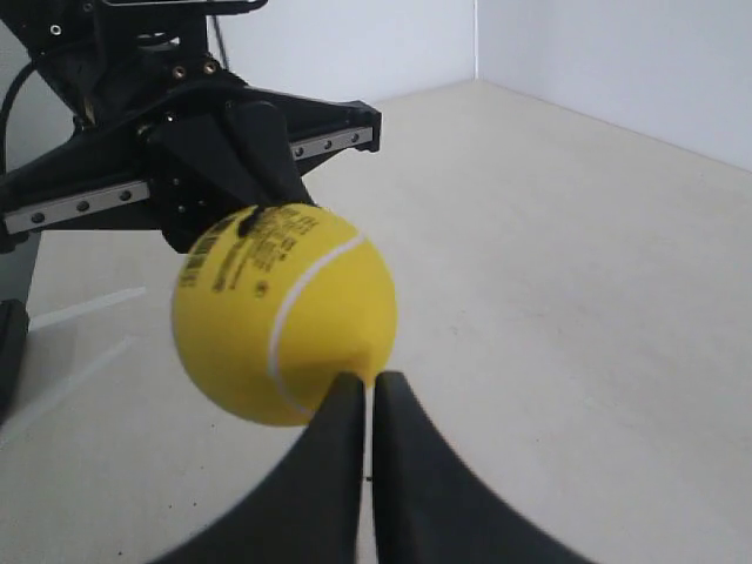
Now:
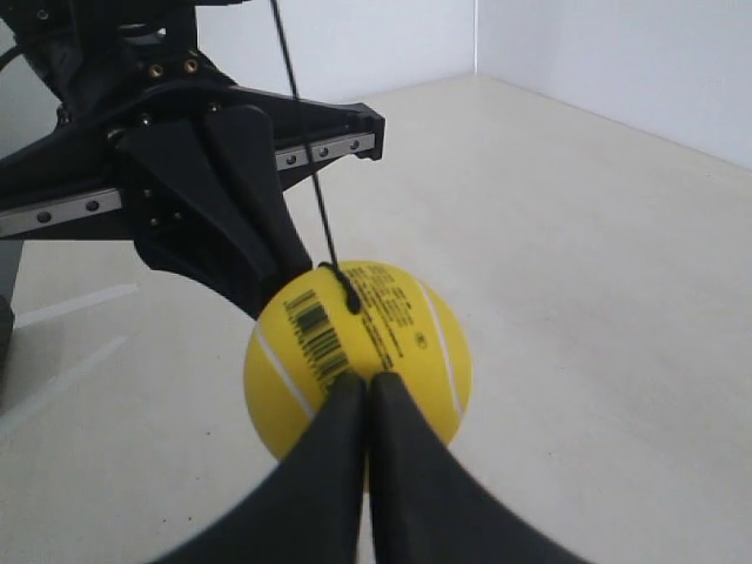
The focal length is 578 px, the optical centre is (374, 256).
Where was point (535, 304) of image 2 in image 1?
[528, 301]
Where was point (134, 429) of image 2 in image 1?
[142, 423]
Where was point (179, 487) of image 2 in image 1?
[184, 476]
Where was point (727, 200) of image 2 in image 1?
[720, 197]
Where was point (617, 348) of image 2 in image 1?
[606, 341]
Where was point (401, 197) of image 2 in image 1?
[400, 201]
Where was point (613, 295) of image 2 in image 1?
[604, 291]
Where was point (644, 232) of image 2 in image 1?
[637, 229]
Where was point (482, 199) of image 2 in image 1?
[479, 200]
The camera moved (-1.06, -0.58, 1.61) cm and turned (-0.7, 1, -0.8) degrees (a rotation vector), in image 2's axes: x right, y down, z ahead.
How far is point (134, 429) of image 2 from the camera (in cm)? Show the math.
Same point in image 1: (142, 423)
Lens distortion: small
Without the rotation = (142, 423) rotated by (0.7, -1, 0.8) degrees = (129, 413)
Shift in y = 413 - 429 = -16 px
Pixels from centre = 413 - 256 = 157 px
Depth = (focal length * move down - pixels from centre * move ahead) / shift = (578 * (-0.58) - 157 * 1.61) / (-16) = (-335.24 - 252.77) / (-16) = -588.01 / (-16) = 36.8 cm
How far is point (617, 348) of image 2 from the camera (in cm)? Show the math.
Same point in image 1: (606, 341)
Lens distortion: small
Without the rotation = (606, 341) rotated by (0.7, -1, 0.8) degrees = (593, 336)
Shift in x = 593 - 617 = -24 px
Pixels from centre = 593 - 374 = 219 px
Depth = (focal length * move right - pixels from centre * move ahead) / shift = (578 * (-1.06) - 219 * 1.61) / (-24) = (-612.68 - 352.59) / (-24) = -965.27 / (-24) = 40.2 cm
